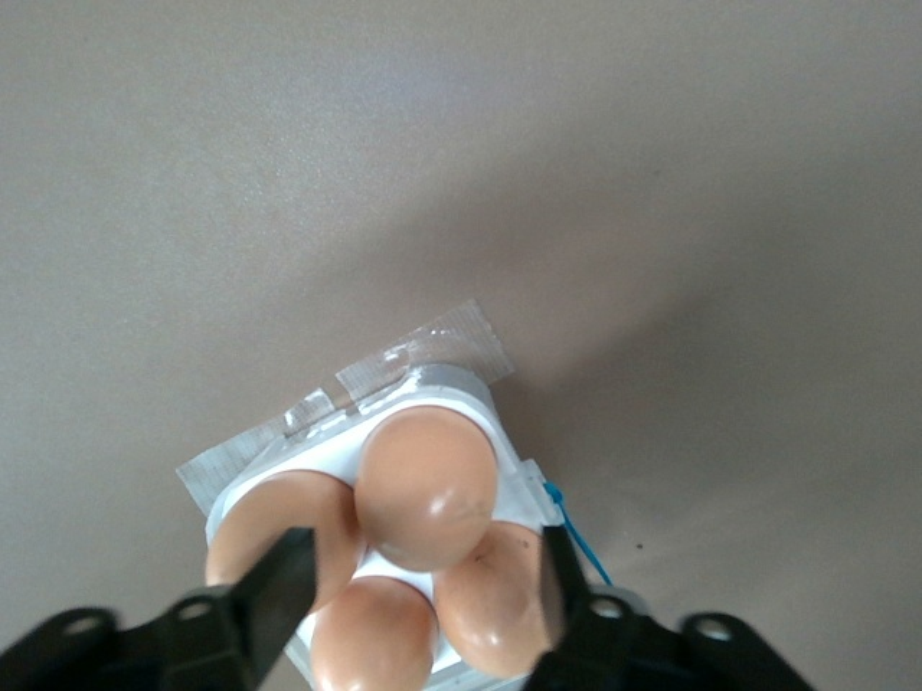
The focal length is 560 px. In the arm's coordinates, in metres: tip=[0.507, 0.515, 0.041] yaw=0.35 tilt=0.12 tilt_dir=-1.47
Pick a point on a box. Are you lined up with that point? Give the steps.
Box: at (431, 398)
Where the gripper would land: (427, 550)
Gap right in the picture ≈ 0.002 m
Gap up in the picture ≈ 0.043 m
Picture right, in the arm's axes = (cos(yaw), sin(yaw)) = (cos(0.35), sin(0.35)) = (0.939, 0.343)
Picture up, in the arm's axes = (-sin(yaw), cos(yaw)) = (-0.343, 0.939)
Move = gap right × picture right + gap up × picture up = 0.002 × (0.939, 0.343) + 0.043 × (-0.343, 0.939) = (-0.013, 0.041) m
Goal = tip + move = (0.507, 0.515) + (-0.013, 0.041) = (0.494, 0.556) m
Length of the move = √((-0.013)² + 0.041²) = 0.043 m
Lined up (within 0.02 m)? 0.043 ≥ 0.02, so no
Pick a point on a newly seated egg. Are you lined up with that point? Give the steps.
Newly seated egg: at (428, 484)
Where the gripper would land: (427, 550)
Gap right in the picture ≈ 0.002 m
Gap up in the picture ≈ 0.026 m
Picture right, in the arm's axes = (cos(yaw), sin(yaw)) = (cos(0.35), sin(0.35)) = (0.939, 0.343)
Picture up, in the arm's axes = (-sin(yaw), cos(yaw)) = (-0.343, 0.939)
Move = gap right × picture right + gap up × picture up = 0.002 × (0.939, 0.343) + 0.026 × (-0.343, 0.939) = (-0.007, 0.025) m
Goal = tip + move = (0.507, 0.515) + (-0.007, 0.025) = (0.500, 0.540) m
Length of the move = √((-0.007)² + 0.025²) = 0.026 m
Lined up (within 0.02 m)? 0.026 ≥ 0.02, so no
